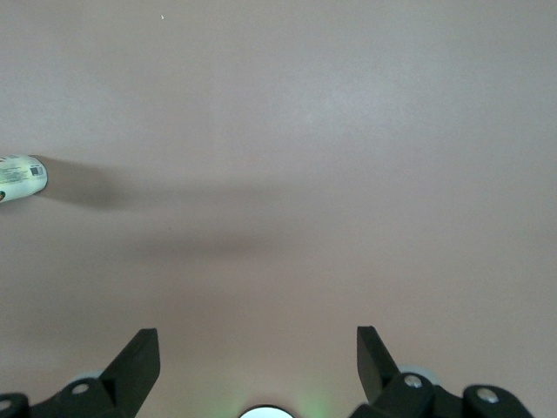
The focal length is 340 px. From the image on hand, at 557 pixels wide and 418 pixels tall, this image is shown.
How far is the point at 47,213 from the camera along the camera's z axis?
634 millimetres

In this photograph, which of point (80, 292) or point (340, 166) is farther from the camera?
point (80, 292)

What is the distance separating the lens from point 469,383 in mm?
685

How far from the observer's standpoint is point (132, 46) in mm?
570

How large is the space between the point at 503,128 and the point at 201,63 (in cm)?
53.5

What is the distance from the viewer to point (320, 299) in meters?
0.66

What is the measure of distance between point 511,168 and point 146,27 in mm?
680

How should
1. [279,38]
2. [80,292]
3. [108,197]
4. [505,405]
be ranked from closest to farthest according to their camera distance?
[505,405] → [279,38] → [108,197] → [80,292]

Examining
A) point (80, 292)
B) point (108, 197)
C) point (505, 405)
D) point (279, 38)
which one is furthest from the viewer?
point (80, 292)

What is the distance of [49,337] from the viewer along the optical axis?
2.254 feet

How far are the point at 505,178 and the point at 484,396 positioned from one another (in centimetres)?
62.1

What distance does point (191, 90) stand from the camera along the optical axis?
0.58 m

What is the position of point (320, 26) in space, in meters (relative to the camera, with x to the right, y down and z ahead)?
(0.067, -0.305, 0.555)

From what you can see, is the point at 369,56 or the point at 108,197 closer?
the point at 369,56

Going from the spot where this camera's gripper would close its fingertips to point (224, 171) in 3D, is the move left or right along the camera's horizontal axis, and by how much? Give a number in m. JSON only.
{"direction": "left", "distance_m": 0.091}

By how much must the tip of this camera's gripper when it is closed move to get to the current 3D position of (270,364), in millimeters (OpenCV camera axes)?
(-10, 256, 524)

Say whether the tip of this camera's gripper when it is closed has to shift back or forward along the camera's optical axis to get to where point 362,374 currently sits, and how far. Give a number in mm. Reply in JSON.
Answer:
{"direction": "back", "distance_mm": 24}

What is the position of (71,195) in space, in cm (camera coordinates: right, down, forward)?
(-39.1, -2.8, 62.5)

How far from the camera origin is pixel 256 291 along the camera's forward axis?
0.66 m

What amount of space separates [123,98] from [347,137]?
15.75 inches

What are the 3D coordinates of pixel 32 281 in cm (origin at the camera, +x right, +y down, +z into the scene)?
(-49.3, 14.2, 66.3)

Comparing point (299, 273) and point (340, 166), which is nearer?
point (340, 166)

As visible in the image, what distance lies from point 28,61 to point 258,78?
400 mm

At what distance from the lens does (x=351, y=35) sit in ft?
1.83

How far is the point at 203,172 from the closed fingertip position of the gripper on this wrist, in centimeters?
48.2

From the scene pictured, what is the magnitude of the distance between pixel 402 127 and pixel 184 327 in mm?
565

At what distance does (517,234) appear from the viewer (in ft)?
2.03
